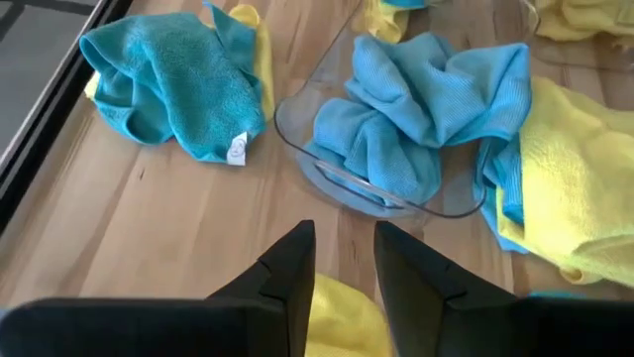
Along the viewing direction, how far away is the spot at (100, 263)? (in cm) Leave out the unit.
29.8
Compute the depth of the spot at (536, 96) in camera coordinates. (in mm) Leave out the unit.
305
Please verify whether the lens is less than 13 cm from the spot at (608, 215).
No.
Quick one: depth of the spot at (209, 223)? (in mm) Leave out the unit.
318
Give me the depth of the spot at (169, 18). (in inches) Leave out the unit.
14.1
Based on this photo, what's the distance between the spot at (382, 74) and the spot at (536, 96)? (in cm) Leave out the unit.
15.2
